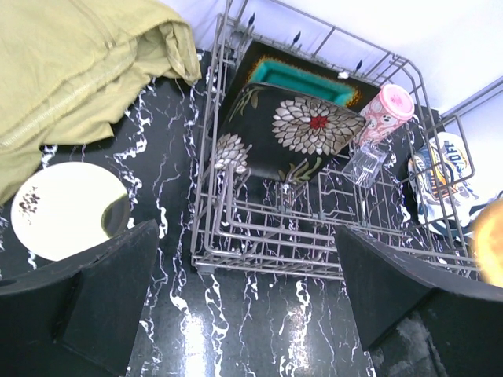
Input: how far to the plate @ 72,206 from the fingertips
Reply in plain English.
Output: The plate @ 72,206 is located 40.8 centimetres from the end effector's fingertips.
